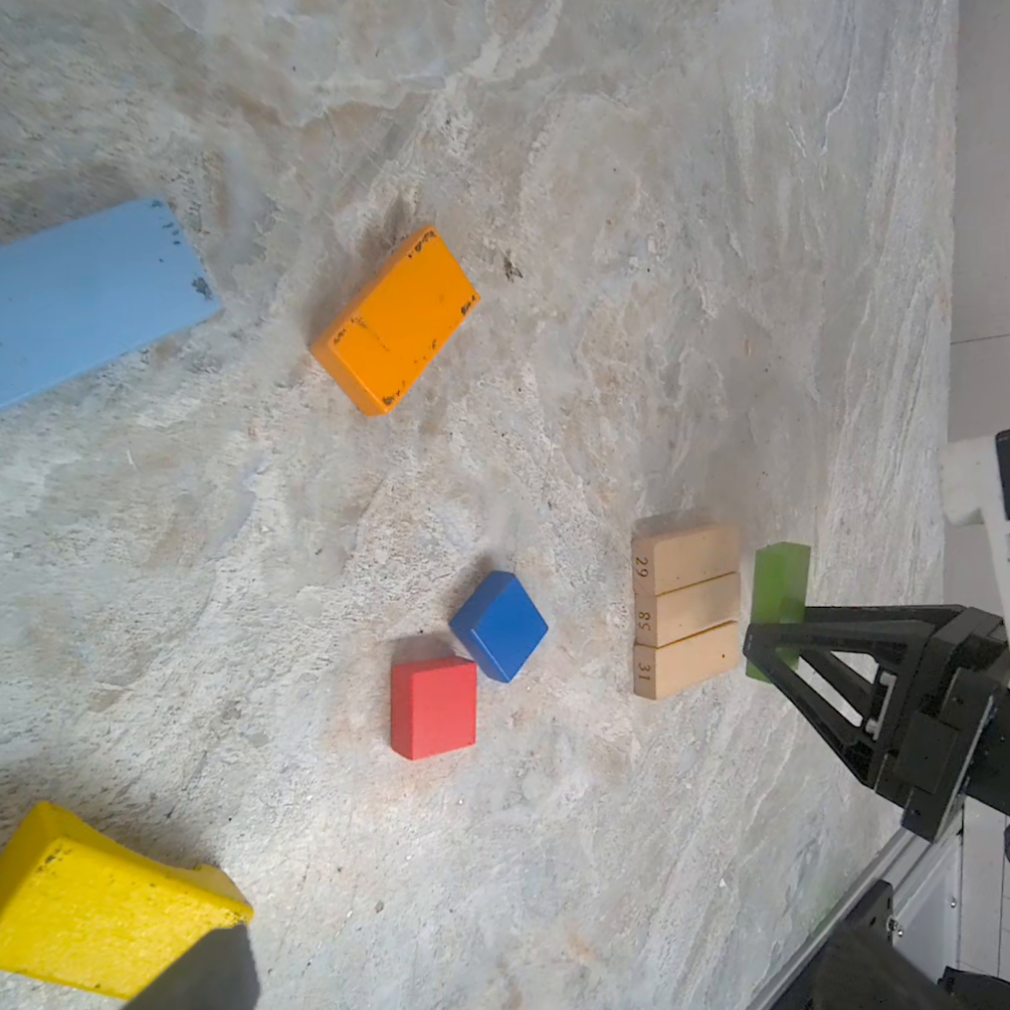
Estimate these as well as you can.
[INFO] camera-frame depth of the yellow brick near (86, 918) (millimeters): 165
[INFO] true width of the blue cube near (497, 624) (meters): 0.03
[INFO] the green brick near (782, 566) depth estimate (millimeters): 326
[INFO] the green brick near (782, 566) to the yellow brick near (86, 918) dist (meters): 0.29
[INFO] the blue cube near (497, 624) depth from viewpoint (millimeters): 261
